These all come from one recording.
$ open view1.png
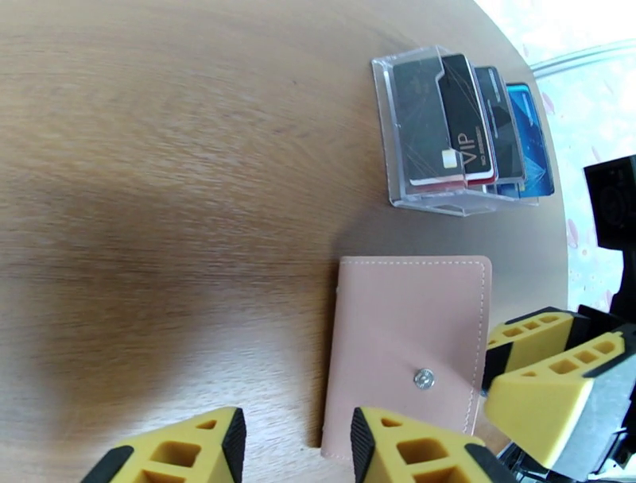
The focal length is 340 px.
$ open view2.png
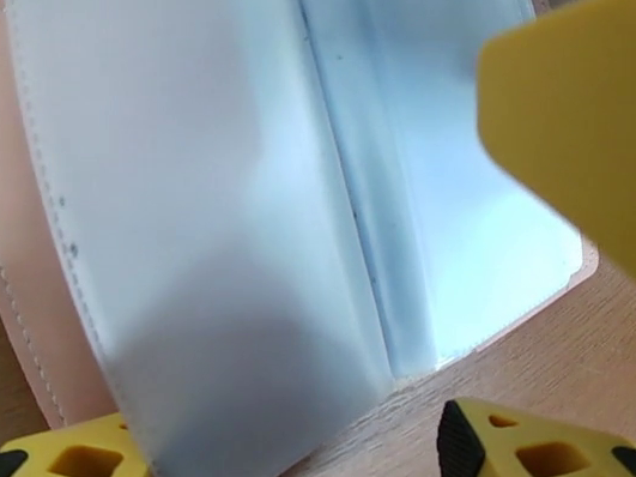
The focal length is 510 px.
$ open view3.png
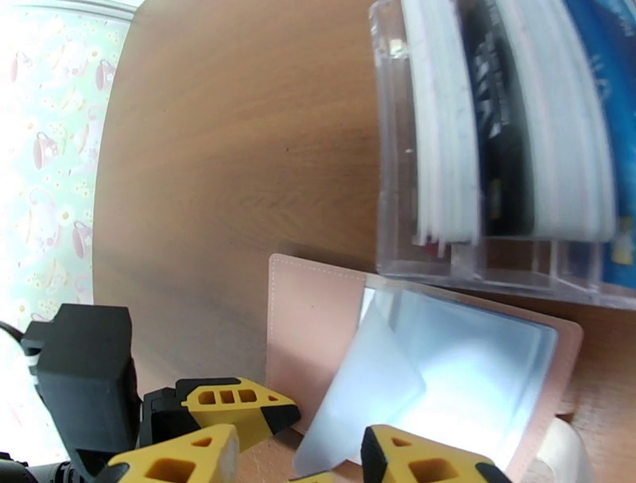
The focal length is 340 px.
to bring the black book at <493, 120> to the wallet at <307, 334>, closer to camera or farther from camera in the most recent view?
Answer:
farther
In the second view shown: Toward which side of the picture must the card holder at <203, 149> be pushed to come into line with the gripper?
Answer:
right
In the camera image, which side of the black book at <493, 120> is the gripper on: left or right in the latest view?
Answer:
left
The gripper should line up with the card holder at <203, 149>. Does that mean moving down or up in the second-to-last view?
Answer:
up
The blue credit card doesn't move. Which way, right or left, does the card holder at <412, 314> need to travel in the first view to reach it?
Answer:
right
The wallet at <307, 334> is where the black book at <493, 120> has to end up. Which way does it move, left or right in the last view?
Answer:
left
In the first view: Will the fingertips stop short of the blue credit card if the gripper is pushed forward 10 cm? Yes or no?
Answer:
yes
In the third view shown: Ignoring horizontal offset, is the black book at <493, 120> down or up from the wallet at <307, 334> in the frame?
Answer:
up
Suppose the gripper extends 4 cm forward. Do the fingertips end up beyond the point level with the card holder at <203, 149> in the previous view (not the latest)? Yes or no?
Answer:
yes
